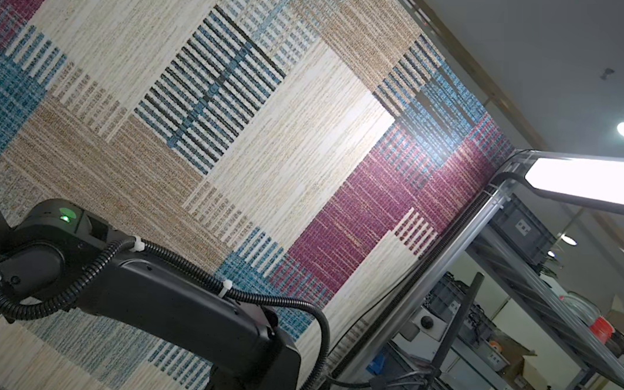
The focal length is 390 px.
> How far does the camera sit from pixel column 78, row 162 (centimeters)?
It's roughly 60.0 cm from the lens.
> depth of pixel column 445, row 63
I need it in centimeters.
Estimated at 77.2 cm.
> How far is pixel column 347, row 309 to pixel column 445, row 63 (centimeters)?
That's roughly 46.8 cm.
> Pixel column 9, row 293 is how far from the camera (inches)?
Somewhere near 9.9 in.
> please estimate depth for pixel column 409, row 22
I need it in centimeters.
Somewhere near 73.4 cm.
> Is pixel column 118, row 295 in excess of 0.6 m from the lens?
nope
